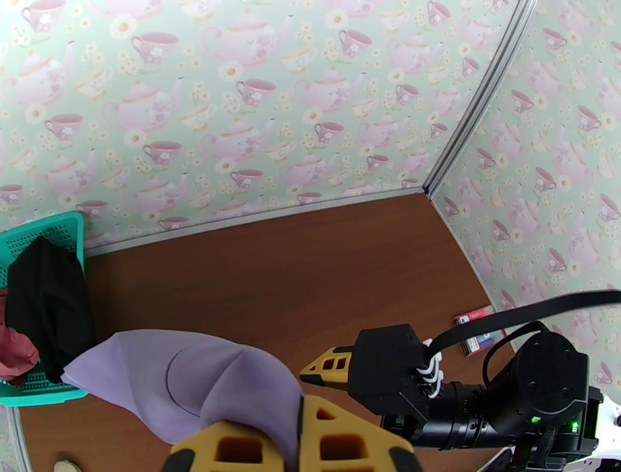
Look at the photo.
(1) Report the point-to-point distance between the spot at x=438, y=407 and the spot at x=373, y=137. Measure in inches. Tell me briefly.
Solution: About 24.0 inches.
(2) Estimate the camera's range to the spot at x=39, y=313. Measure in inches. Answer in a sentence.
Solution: The depth is 15.2 inches.
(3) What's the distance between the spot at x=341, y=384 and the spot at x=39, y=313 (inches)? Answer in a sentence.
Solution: My estimate is 18.5 inches.
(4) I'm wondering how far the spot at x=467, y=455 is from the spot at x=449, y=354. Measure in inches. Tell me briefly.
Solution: Estimated: 9.3 inches.
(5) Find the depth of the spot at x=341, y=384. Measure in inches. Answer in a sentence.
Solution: The camera is 10.0 inches from the spot at x=341, y=384.
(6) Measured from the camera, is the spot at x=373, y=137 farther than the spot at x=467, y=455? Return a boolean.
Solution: True
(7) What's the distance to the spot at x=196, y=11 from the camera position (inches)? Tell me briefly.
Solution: Approximately 13.4 inches.
